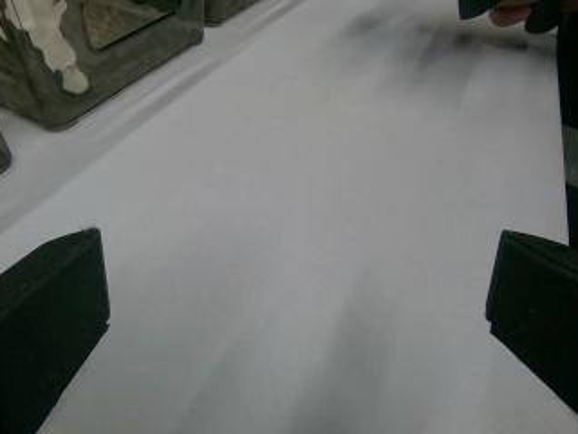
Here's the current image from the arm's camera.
> Please tell me whether point (201, 364) or point (138, 254) is farther from the camera. Reply in plain English.
In this photo, of point (201, 364) and point (138, 254), the more distant one is point (138, 254).
> Would point (136, 223) be more than 30 centimetres from the camera in this shot? Write 1 for yes and 0 for no.
0
> Can you see whether point (291, 42) or point (286, 272) is farther from the camera? Reply in plain English.
Of point (291, 42) and point (286, 272), the more remote from the camera is point (291, 42).
> Tell me how far it is between point (136, 223) and point (291, 42). Reply in plain English.
Point (291, 42) lies at a distance from point (136, 223) of about 21.6 centimetres.
> How far into the scene is point (443, 360), counting from the camera? Reply in plain English.
From the look of it, point (443, 360) is 15.5 centimetres from the camera.
> camera to point (262, 140) distance pls
Reply in plain English.
From where the picture was taken, point (262, 140) is about 22.9 centimetres away.
